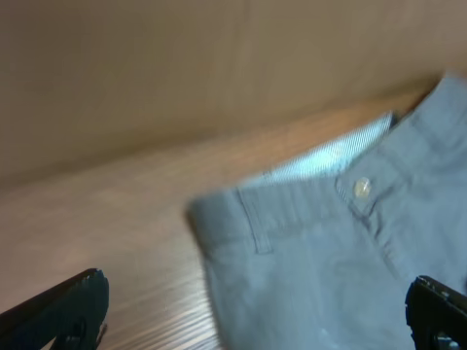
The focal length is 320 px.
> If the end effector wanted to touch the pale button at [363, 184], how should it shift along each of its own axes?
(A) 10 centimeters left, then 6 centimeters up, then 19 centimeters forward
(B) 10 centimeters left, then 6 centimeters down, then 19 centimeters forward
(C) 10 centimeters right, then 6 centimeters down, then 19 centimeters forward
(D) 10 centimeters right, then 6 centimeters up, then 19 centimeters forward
C
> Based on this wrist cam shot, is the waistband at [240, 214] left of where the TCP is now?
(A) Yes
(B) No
A
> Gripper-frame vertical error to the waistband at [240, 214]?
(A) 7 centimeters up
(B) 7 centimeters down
B
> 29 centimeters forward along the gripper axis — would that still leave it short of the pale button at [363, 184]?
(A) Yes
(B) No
B
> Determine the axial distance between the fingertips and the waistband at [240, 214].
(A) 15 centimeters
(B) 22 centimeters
A
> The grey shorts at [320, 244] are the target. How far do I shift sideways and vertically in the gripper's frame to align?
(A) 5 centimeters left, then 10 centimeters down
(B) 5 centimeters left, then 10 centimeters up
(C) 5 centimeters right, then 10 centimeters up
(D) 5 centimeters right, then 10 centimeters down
D
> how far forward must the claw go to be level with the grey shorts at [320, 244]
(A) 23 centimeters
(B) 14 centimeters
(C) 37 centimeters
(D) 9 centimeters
B
